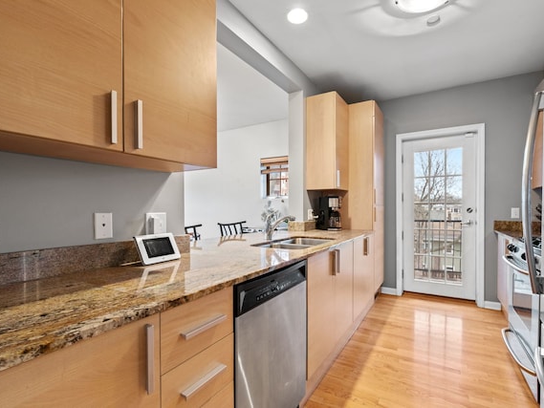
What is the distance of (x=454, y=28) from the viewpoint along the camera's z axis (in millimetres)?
2112

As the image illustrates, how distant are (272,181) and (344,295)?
3110 millimetres

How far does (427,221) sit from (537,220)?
1.00 m

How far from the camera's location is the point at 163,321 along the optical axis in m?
0.79

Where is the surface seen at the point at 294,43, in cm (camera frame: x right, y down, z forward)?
(20, -136, 235)

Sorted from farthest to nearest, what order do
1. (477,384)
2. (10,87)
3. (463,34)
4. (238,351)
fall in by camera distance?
1. (463,34)
2. (477,384)
3. (238,351)
4. (10,87)

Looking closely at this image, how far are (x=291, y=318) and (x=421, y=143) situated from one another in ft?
9.66

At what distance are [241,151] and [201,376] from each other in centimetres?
458

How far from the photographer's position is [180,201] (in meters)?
1.59

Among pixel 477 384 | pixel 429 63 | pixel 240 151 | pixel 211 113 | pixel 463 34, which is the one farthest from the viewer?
pixel 240 151

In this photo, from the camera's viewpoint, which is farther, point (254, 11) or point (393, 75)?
point (393, 75)

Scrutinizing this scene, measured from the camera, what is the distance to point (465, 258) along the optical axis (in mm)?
3135

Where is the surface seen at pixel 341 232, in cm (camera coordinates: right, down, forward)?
(71, 29, 280)

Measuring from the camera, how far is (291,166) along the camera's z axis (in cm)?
297

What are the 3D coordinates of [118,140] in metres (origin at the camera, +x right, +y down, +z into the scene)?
(-0.51, -0.21, 0.96)

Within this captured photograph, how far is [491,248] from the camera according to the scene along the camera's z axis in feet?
9.71

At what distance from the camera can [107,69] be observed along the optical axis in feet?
3.03

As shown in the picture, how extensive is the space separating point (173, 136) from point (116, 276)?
0.58 metres

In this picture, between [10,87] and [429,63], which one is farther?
[429,63]

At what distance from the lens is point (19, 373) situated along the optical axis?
0.54 metres

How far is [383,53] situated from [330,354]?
254cm

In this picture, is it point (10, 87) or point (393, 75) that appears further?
point (393, 75)

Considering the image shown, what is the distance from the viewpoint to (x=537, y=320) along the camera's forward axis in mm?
1121
